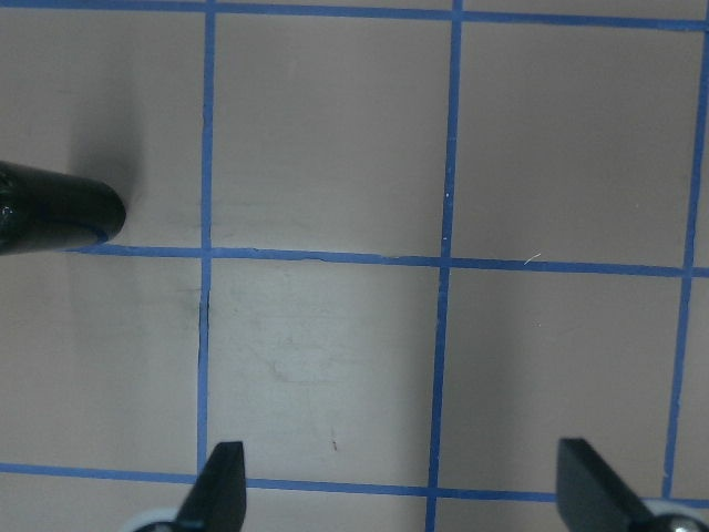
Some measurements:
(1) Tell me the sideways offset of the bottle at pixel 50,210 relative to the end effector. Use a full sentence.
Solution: The lateral move that lines the hand up with the bottle at pixel 50,210 is 25.2 centimetres left.
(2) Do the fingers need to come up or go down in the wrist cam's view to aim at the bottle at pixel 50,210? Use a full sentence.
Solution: Pointing the TCP at the bottle at pixel 50,210 means moving it in the image up.
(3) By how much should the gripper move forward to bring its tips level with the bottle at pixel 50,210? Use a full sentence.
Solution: Projected onto the approach axis, the distance from the fingertips to the bottle at pixel 50,210 comes to 24.7 centimetres.
